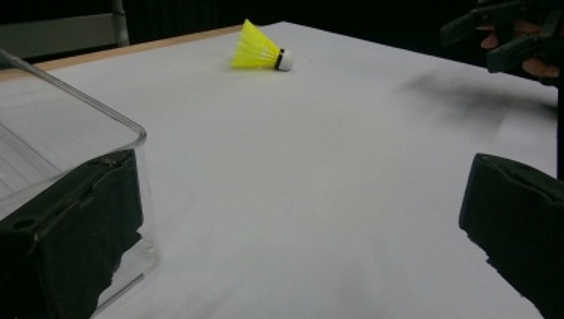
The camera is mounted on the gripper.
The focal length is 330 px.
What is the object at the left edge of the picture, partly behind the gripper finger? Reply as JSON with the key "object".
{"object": "clear plastic container"}

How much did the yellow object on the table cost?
The photo doesn't show what it cost, so I can't tell.

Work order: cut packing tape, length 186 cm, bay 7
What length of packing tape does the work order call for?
186 cm

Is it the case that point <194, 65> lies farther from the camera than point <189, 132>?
Yes

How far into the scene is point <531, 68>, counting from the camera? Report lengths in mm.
375

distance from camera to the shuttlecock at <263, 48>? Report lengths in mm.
426

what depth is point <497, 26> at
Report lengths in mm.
380

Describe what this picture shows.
A yellow shuttlecock lies on a white surface, with a clear plastic container at the left, dark gripper fingers at both sides and part of another dark device at the upper right.

